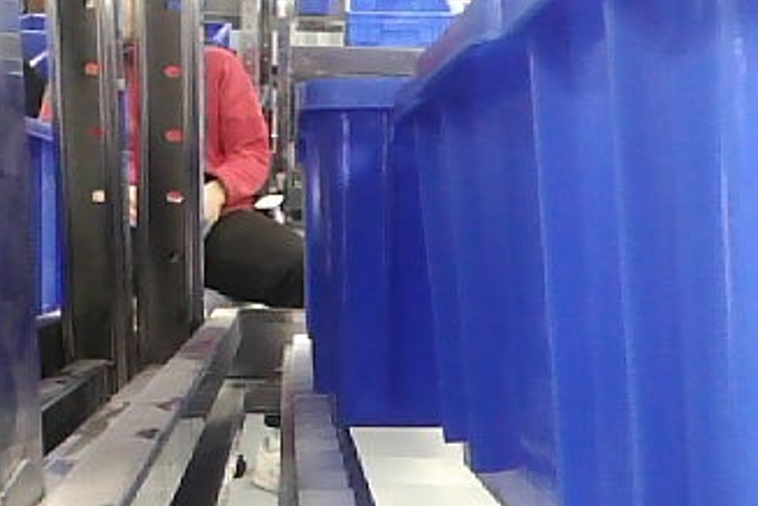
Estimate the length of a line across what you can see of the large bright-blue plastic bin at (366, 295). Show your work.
Actual size ≈ 17.4 cm
Edges: (350, 79), (377, 424)
Size in pixels = √((377 - 350)² + (424 - 79)²) = 346 px
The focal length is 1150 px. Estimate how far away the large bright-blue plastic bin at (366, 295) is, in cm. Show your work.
Depth = focal length × actual size / size in pixels = 1150 × 17.4 / 346 = 57.8 cm
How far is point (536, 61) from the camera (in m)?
0.288
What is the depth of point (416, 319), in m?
0.574
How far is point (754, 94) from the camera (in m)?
0.197
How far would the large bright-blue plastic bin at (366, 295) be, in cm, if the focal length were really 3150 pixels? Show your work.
Depth = focal length × actual size / size in pixels = 3150 × 17.4 / 346 = 158.4 cm
